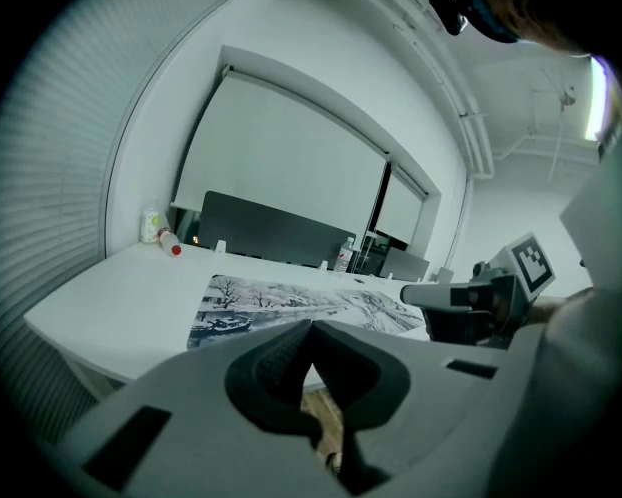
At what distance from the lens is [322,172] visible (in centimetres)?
86.6

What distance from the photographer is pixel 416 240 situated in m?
1.56

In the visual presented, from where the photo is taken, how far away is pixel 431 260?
5.319 feet

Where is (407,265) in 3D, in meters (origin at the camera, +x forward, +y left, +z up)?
(1.196, -0.851, -0.146)

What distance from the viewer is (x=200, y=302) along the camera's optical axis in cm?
29.4

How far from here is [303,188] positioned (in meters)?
0.85

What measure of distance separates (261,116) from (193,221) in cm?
95.8

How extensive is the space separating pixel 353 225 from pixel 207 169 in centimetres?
97.7

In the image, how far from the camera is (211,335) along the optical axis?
8.94 inches

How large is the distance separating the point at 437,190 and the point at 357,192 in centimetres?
115.0

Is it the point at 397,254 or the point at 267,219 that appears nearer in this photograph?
the point at 267,219

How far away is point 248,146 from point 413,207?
5.512 ft

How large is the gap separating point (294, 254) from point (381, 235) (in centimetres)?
106.0

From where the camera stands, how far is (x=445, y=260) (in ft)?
6.44

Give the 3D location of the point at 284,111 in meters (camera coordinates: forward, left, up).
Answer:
(0.665, 0.149, 0.770)

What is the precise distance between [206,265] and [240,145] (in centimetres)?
61.1

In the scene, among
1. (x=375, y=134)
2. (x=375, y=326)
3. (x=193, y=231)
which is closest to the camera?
(x=375, y=326)

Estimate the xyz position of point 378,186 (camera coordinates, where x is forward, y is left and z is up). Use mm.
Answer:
(1096, -538, 500)

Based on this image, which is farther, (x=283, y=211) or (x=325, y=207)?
(x=325, y=207)

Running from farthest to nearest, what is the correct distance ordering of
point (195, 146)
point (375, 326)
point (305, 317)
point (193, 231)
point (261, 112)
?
point (193, 231) > point (261, 112) > point (195, 146) > point (375, 326) > point (305, 317)

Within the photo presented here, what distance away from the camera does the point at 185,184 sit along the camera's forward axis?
0.59 m

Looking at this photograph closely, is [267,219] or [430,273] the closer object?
[267,219]

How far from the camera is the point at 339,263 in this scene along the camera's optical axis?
80.8 centimetres
